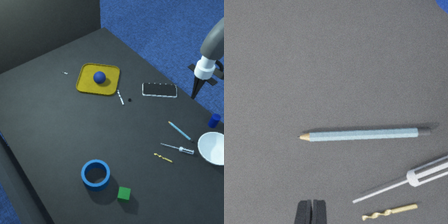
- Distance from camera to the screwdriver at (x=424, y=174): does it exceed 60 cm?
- No
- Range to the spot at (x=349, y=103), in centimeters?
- 22.6 cm
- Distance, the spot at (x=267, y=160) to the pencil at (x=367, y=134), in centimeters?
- 11.2 cm
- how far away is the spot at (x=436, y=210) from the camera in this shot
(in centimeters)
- 32.8 cm
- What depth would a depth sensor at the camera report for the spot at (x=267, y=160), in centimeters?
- 27.1 cm
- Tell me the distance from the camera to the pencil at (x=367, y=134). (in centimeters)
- 23.8 cm
